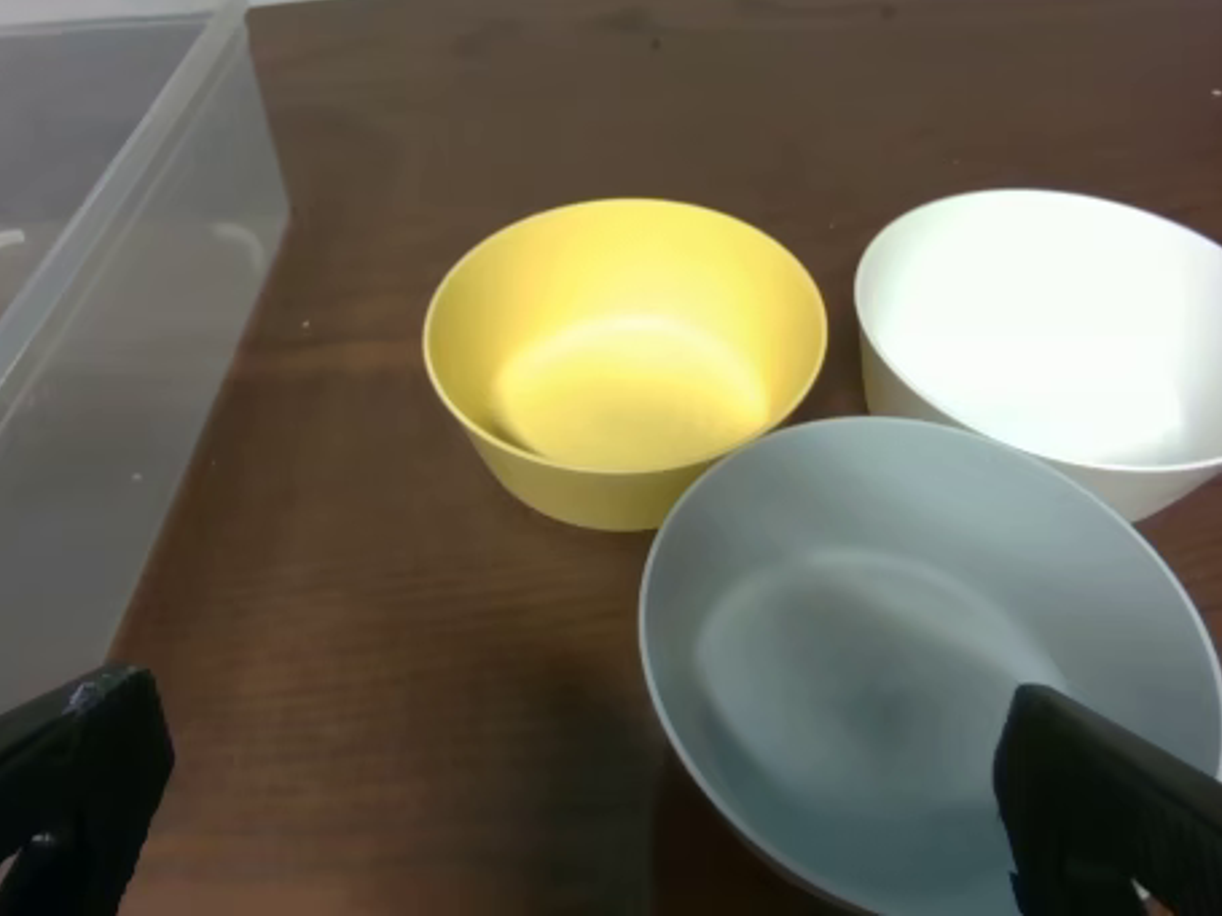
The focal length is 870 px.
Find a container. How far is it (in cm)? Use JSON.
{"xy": [890, 576], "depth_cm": 24.5}
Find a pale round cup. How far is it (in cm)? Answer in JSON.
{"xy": [1075, 334], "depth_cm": 29.7}
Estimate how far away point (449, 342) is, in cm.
27.3
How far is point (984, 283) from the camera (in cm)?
29.8
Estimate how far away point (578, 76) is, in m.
0.455
